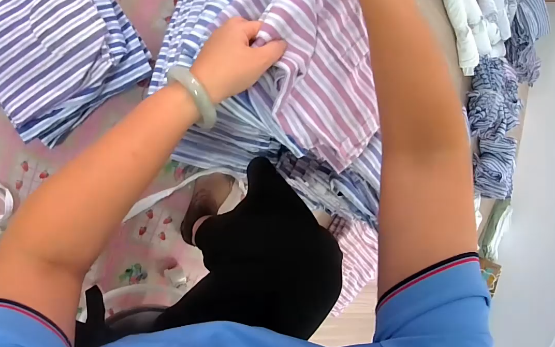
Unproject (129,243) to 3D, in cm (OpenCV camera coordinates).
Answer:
(-33.0, 16.7, 65.7)

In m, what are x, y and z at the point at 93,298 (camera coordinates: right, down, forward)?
(-0.296, 0.220, 0.438)

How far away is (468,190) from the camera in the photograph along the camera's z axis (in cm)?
23.6

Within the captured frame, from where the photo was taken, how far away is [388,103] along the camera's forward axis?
28.5 centimetres

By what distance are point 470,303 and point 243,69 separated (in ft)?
0.923

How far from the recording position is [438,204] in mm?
232

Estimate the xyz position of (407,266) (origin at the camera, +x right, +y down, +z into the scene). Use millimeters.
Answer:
(105, 74, 230)

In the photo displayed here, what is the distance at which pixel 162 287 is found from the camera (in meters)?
0.698

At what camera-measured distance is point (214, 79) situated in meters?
0.266

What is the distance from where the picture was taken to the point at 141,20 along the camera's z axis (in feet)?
1.784

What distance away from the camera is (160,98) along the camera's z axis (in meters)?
0.255

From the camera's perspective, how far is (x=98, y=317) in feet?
1.342

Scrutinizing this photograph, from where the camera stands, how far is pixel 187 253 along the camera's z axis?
732 millimetres

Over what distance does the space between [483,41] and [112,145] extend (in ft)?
5.497
